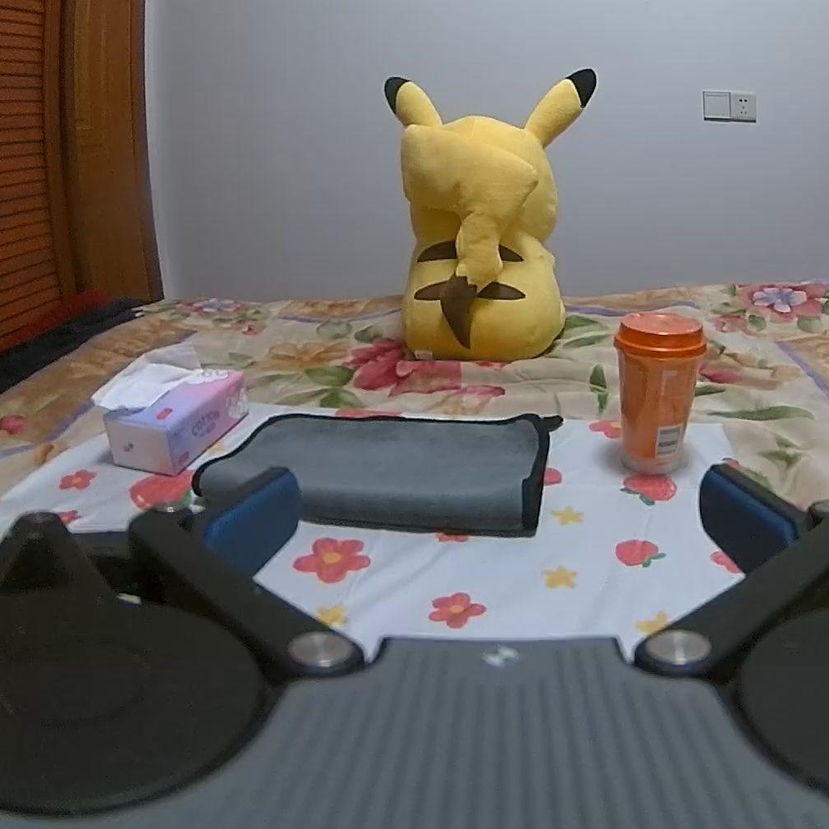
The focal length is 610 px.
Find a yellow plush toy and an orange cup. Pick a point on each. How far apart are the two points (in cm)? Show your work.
Yellow plush toy: at (479, 180), depth ≈ 80.1 cm
Orange cup: at (661, 347), depth ≈ 49.6 cm
Offset in the image plane ≈ 27.1 cm
Depth offset = 80.1 - 49.6 = 30.5 cm
Distance = sqrt(offset in the image plane^2 + depth offset^2) = sqrt(27.1^2 + 30.5^2) = 40.8 cm
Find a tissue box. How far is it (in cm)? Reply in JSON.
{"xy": [164, 436], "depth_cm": 50.8}
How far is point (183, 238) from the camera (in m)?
1.982
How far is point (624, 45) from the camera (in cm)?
167.8
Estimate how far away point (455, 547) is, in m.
0.436
